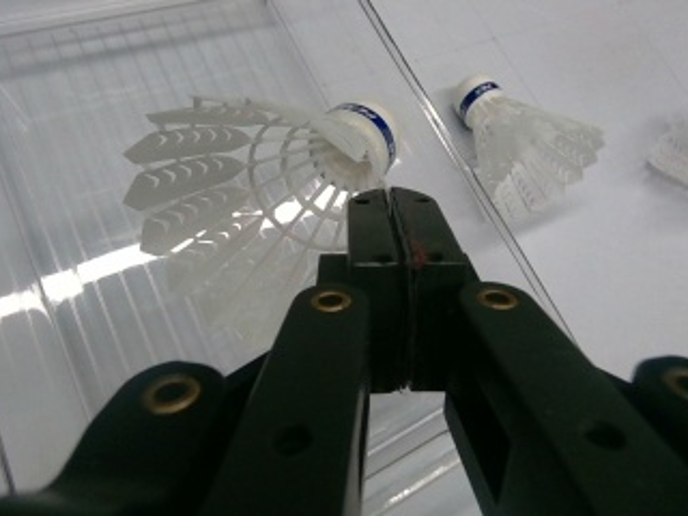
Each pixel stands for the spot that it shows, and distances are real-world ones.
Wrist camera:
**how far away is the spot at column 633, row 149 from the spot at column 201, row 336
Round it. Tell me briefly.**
They're about 0.28 m apart.

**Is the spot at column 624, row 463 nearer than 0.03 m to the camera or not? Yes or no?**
no

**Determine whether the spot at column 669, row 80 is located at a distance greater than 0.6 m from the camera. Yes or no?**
no

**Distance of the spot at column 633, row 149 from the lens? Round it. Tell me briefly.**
It's 0.29 m away.

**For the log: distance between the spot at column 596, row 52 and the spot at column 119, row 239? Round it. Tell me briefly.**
Somewhere around 0.32 m.

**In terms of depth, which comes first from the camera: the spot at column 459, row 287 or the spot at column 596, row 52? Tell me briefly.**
It's the spot at column 459, row 287.

